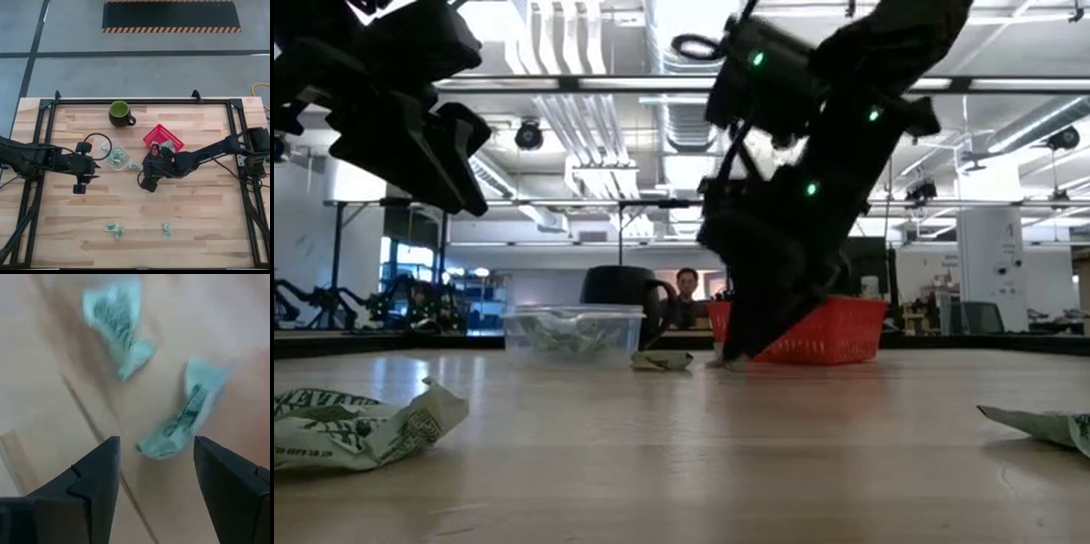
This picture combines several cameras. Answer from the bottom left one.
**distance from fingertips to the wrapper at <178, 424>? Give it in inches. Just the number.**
0.6

